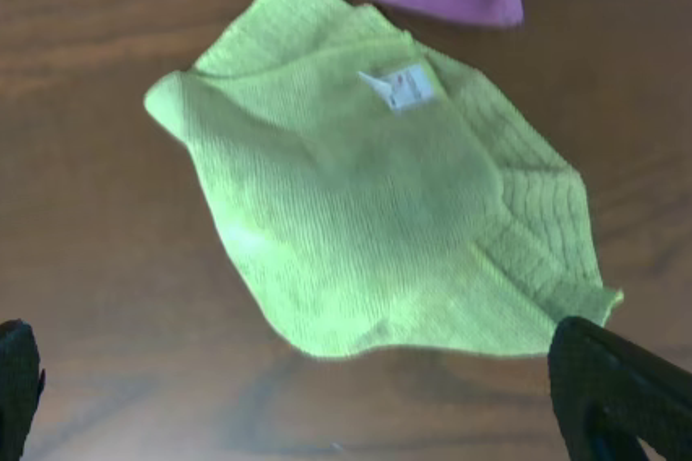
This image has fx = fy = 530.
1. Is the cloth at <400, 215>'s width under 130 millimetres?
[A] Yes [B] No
B
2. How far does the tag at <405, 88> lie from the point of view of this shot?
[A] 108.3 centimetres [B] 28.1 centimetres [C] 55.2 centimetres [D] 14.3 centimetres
B
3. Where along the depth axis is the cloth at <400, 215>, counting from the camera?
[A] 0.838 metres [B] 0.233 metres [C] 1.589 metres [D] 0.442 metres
B
